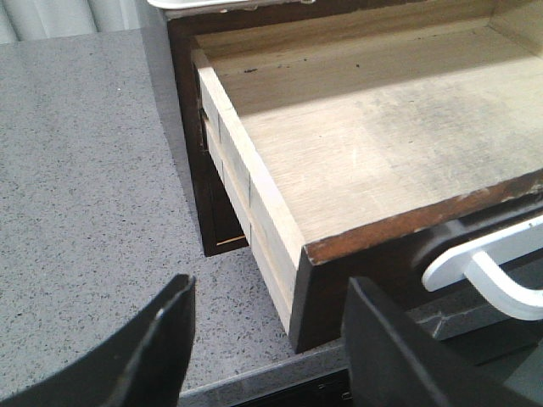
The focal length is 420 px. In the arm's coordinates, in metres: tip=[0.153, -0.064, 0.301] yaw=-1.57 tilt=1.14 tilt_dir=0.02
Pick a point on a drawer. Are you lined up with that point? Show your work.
Drawer: pixel (362, 129)
Going straight down, the gripper lands: below the image
Gap right in the image ~ 0.065 m
Gap up in the image ~ 0.187 m
Image right, in the arm's axes = (cos(yaw), sin(yaw)) = (cos(-1.57), sin(-1.57)) = (0.001, -1.000)
Image up, in the arm's axes = (-sin(yaw), cos(yaw)) = (1.000, 0.001)
Move = gap right * image right + gap up * image up = 0.065 * (0.001, -1.000) + 0.187 * (1.000, 0.001) = (0.187, -0.065) m
New position = tip + move = (0.153, -0.064) + (0.187, -0.065) = (0.340, -0.129) m
Length of the move = sqrt(0.187**2 + (-0.065)**2) = 0.198 m
Lined up (within 0.02 m)? 0.198 >= 0.02, so no
